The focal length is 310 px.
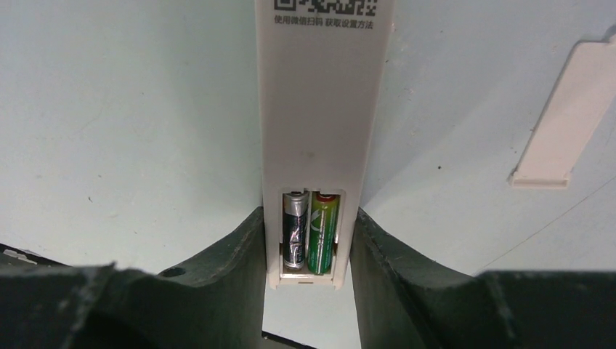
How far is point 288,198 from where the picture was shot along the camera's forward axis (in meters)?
0.115

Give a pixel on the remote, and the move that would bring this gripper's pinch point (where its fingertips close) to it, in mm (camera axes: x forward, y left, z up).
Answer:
(319,109), offset (-55, -3, 37)

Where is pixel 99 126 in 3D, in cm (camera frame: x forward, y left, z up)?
(12.4, 8.5, 2.0)

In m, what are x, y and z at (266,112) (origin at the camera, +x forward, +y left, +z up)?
(0.095, 0.013, 0.019)

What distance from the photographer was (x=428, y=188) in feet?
0.475

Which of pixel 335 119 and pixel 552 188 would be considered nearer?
pixel 335 119

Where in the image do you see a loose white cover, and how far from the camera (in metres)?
(563, 109), 0.123 metres

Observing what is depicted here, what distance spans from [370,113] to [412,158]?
4.8cm

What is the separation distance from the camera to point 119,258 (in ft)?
0.551

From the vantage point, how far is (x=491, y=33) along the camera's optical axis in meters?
0.107

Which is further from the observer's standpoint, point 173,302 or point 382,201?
point 382,201

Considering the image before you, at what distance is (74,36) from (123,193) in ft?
0.221

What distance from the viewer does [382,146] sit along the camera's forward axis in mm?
132

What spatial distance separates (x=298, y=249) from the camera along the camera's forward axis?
129 millimetres

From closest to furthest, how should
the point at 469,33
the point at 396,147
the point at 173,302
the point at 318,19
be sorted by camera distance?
the point at 173,302 < the point at 318,19 < the point at 469,33 < the point at 396,147

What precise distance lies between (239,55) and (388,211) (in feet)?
0.317

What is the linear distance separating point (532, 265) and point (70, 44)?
0.241 metres

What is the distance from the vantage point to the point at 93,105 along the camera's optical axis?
0.120 m

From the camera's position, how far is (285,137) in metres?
0.100
